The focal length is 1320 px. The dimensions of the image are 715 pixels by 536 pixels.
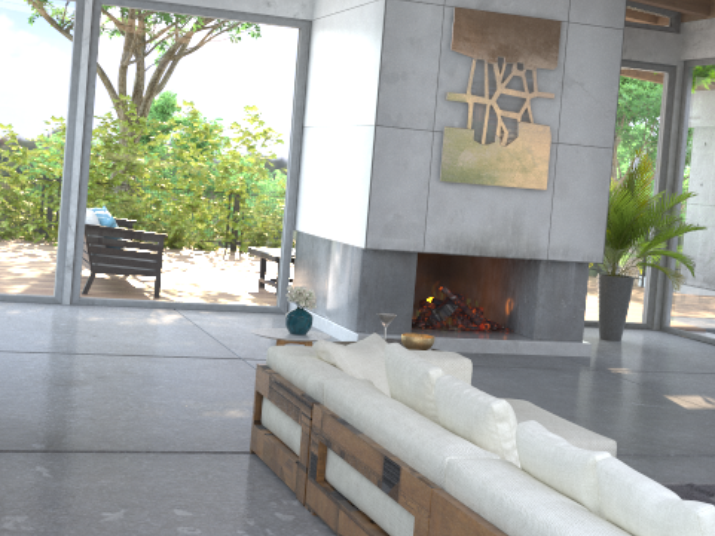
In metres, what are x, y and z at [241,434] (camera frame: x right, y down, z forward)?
(-0.57, 0.83, 6.63)

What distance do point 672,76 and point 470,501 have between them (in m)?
10.1

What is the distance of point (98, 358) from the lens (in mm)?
8680

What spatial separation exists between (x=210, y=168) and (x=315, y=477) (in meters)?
6.94

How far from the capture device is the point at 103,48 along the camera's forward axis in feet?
37.5

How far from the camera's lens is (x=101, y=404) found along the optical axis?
713cm

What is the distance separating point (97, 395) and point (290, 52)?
5.34 meters

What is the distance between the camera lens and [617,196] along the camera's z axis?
42.8 feet

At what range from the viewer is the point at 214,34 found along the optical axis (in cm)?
1171

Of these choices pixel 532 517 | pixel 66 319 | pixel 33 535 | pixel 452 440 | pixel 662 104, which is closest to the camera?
pixel 532 517

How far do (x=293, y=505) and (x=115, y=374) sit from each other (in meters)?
3.04

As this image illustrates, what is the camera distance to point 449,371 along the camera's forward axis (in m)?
6.25

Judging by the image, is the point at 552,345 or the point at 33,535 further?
the point at 552,345

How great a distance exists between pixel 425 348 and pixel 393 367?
66.9 inches

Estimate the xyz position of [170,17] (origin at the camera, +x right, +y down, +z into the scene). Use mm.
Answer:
(-1638, -2204, 11585)

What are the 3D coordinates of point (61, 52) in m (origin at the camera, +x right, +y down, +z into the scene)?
(-2.52, -1.84, 11.34)

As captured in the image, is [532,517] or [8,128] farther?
[8,128]

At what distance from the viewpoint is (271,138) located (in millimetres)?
11957

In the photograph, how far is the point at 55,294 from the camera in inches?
452

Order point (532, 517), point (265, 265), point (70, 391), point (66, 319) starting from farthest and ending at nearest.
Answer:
point (265, 265), point (66, 319), point (70, 391), point (532, 517)

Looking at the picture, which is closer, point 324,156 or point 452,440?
point 452,440

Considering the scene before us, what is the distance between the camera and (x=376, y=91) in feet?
32.8

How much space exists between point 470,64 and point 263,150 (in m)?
2.53
